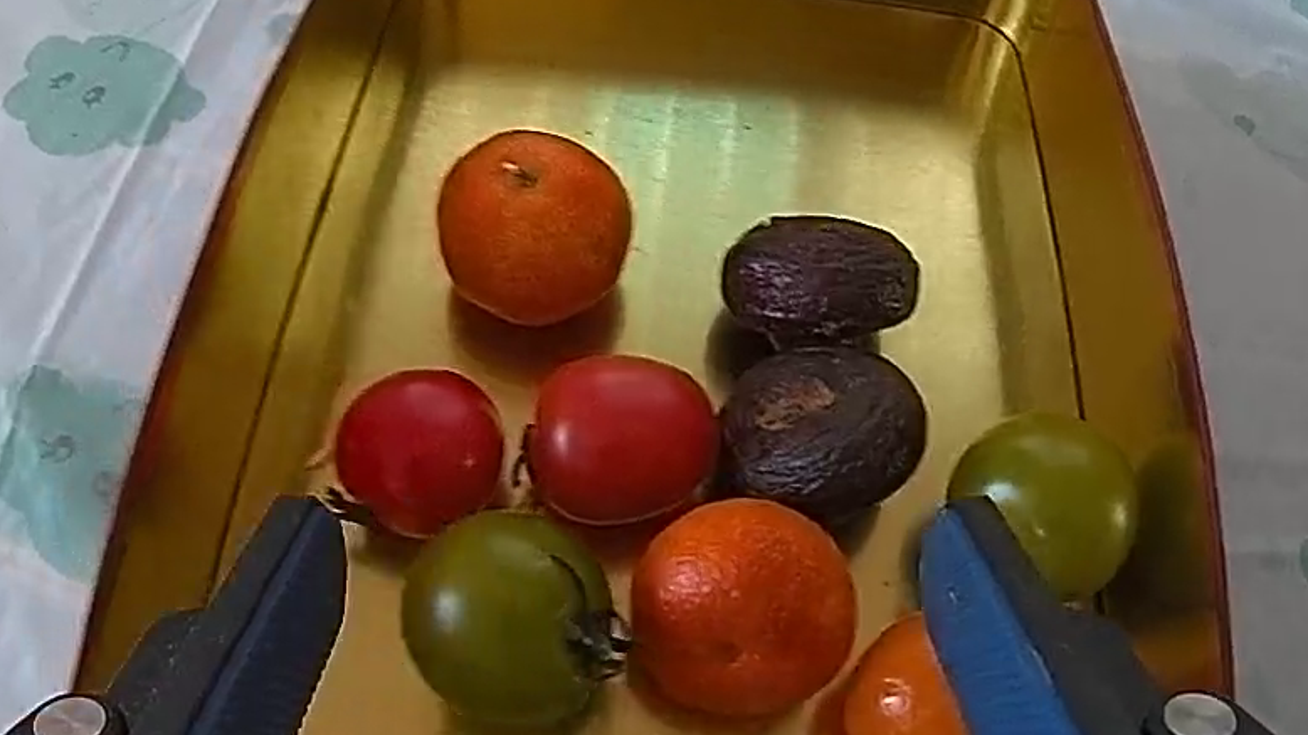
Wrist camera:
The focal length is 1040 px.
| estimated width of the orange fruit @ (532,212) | 3.8 centimetres |
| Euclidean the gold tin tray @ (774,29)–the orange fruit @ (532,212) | 11.2 centimetres |
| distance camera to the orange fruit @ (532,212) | 20.0 centimetres |
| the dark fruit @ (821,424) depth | 17.9 centimetres |
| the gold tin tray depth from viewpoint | 27.9 centimetres |
